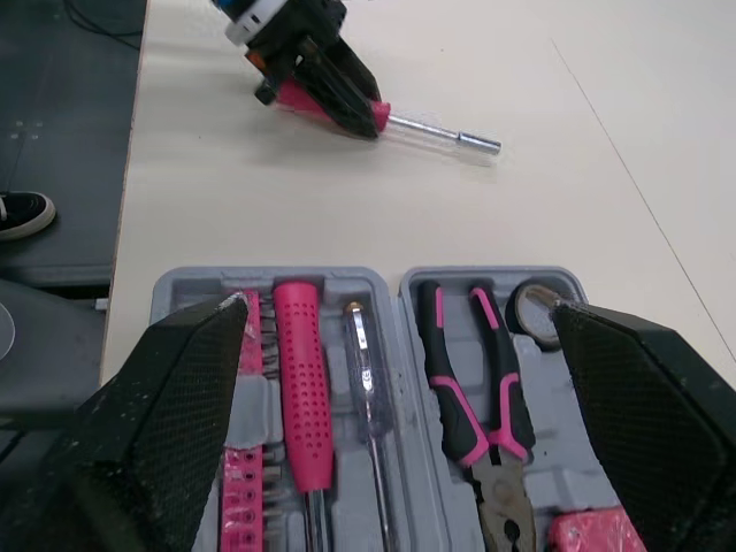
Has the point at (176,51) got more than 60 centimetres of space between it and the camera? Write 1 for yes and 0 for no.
0

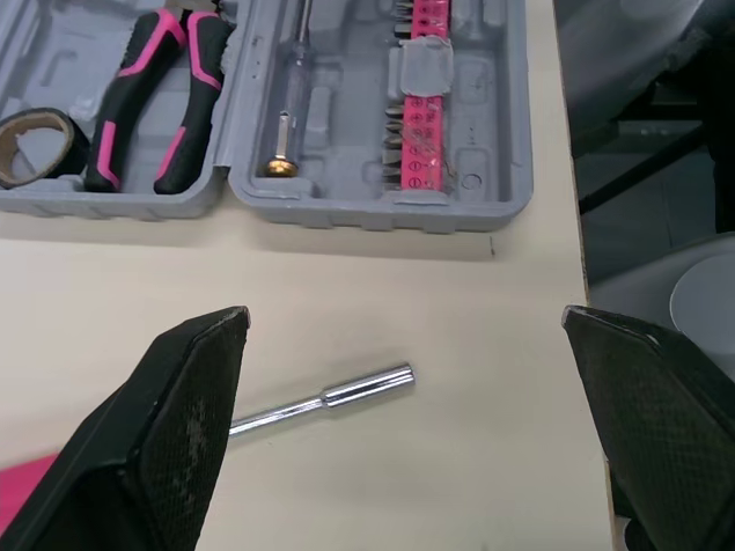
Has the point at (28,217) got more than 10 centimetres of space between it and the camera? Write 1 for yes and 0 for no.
1

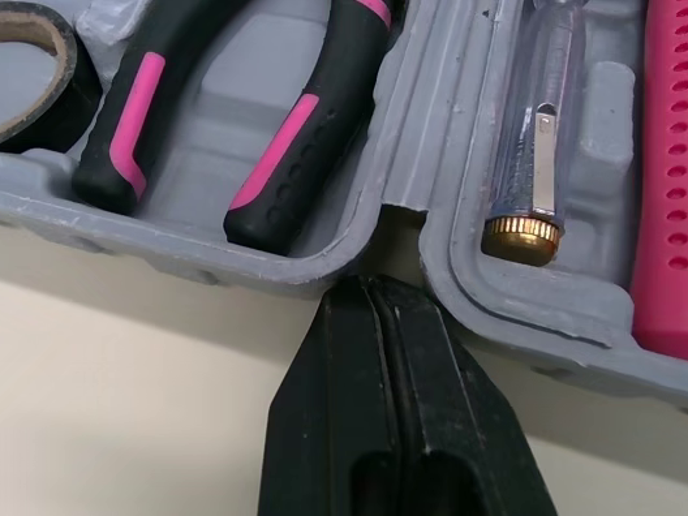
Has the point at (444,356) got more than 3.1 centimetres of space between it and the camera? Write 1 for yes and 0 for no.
1

